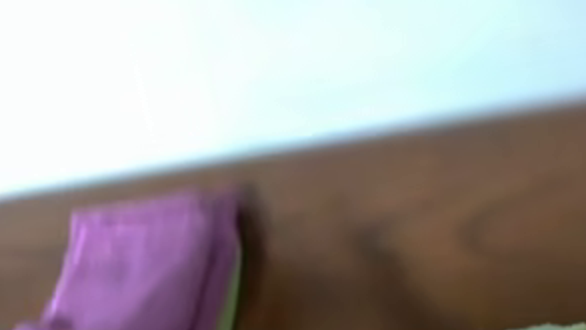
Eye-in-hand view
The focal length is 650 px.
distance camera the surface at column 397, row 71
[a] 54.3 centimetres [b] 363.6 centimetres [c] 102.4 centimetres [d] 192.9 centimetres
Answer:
[a] 54.3 centimetres
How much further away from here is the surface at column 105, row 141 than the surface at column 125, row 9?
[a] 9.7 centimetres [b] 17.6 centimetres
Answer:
[b] 17.6 centimetres
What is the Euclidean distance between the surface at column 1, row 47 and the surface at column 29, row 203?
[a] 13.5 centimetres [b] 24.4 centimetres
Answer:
[b] 24.4 centimetres
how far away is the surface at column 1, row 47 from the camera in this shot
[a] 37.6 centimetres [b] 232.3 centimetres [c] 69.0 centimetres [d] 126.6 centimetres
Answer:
[c] 69.0 centimetres
